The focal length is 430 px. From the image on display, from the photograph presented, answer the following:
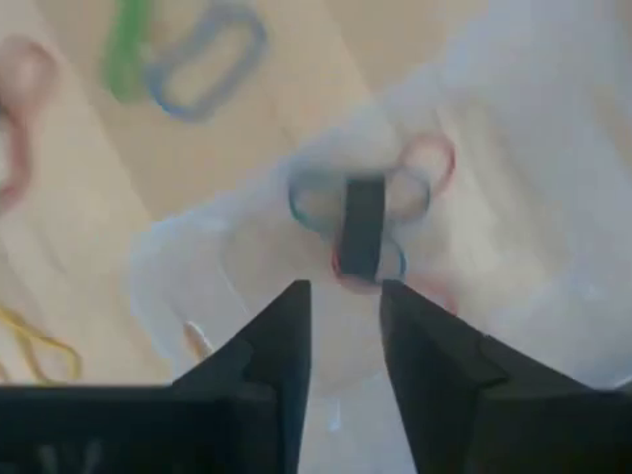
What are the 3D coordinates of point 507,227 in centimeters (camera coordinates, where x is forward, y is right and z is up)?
(23.0, 10.2, 0.5)

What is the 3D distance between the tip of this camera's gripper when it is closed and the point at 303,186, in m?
0.13

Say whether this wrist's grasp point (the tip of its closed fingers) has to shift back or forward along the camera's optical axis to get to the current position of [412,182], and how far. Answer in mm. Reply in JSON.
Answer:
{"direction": "forward", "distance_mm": 121}

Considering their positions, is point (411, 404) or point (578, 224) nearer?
point (411, 404)

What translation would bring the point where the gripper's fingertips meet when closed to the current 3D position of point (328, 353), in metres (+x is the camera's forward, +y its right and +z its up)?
(0.133, 0.001, -0.049)

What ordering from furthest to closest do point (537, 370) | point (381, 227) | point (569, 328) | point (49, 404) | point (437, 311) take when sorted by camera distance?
point (569, 328) > point (381, 227) > point (437, 311) > point (537, 370) > point (49, 404)

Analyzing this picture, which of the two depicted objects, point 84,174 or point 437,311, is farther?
point 84,174

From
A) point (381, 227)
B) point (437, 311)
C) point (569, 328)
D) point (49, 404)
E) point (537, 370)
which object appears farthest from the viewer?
point (569, 328)

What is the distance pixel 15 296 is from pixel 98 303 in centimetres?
5.5

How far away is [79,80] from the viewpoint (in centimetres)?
23.6

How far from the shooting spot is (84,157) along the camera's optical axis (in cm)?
24.0

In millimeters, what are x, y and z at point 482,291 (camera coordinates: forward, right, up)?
(234, 90, -29)

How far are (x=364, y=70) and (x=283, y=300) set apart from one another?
0.569 feet

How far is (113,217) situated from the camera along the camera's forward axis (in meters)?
0.24

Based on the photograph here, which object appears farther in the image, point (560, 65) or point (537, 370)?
point (560, 65)

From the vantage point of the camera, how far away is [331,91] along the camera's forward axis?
0.751 feet

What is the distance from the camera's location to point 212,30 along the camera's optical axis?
229 millimetres

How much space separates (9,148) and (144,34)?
0.348 ft

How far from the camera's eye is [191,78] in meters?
0.23

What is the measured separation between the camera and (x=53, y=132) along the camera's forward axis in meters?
0.24

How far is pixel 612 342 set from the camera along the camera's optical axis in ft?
0.77

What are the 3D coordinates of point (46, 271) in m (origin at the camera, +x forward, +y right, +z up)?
(0.249, -0.163, -0.021)

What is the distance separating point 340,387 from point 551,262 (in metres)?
0.13

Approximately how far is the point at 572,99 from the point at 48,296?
315 mm

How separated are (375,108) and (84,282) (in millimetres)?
197

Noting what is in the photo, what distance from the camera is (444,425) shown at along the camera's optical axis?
0.07 m

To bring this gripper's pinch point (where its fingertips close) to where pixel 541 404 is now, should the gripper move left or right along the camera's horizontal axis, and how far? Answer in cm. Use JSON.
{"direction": "right", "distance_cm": 1.9}
